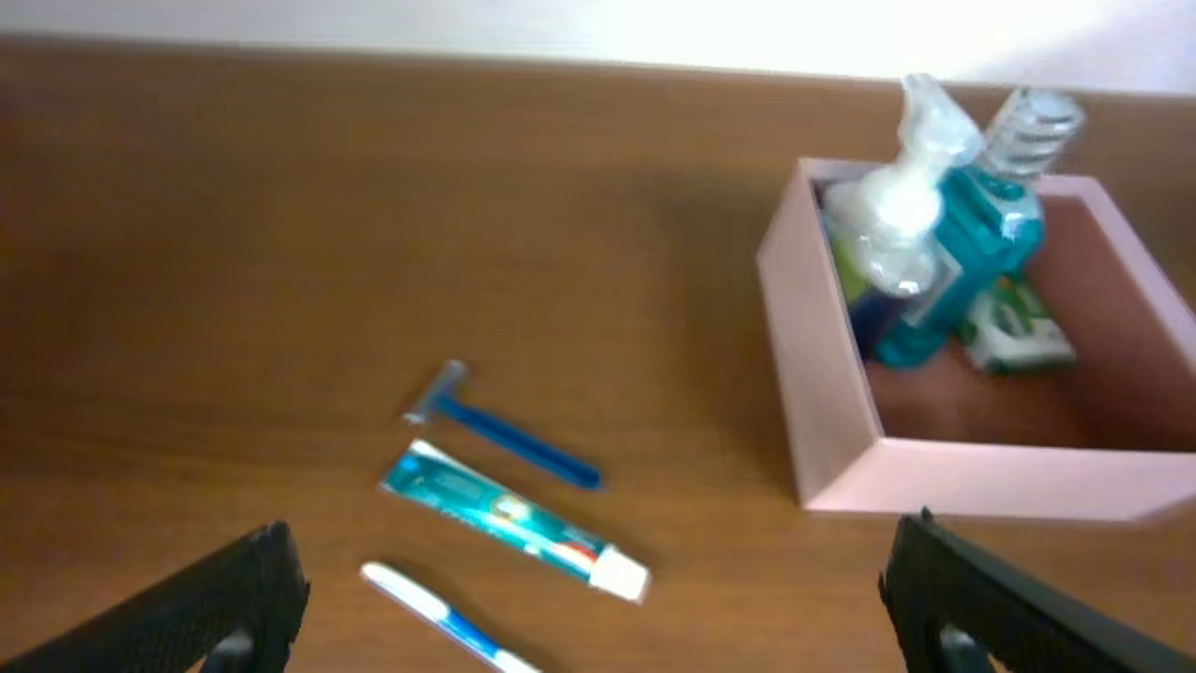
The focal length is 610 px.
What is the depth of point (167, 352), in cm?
37.4
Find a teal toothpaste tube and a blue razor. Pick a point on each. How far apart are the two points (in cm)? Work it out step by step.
Teal toothpaste tube: at (430, 477), depth ≈ 32.8 cm
Blue razor: at (550, 458), depth ≈ 34.4 cm
Difference across the image ≈ 6.4 cm
Depth difference = 34.4 - 32.8 = 1.6 cm
Straight-line distance = √(difference across the image² + depth difference²) = √(6.4² + 1.6²) = 6.6 cm
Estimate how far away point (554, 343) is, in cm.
39.6
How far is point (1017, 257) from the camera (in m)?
0.306
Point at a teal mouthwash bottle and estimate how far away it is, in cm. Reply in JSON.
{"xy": [991, 227], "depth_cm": 30.0}
